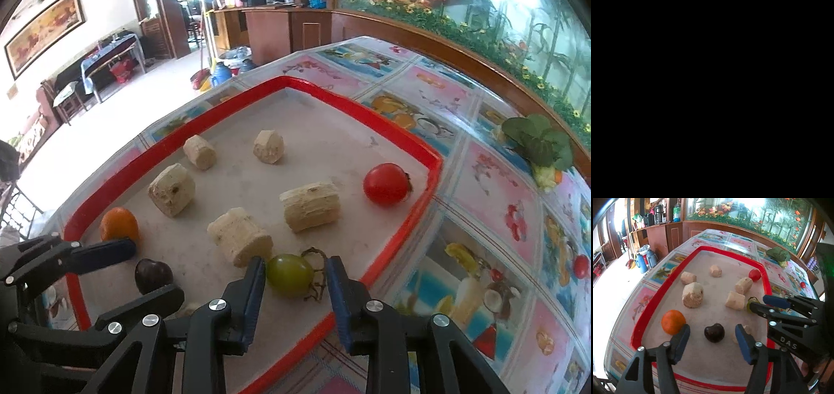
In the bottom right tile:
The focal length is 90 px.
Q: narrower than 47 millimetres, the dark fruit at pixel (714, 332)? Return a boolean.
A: true
